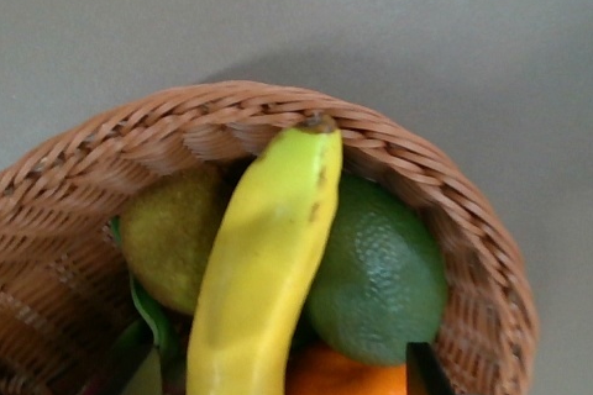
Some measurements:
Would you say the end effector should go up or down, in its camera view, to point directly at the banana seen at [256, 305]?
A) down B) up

B

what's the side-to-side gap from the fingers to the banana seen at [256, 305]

0.9 centimeters left.

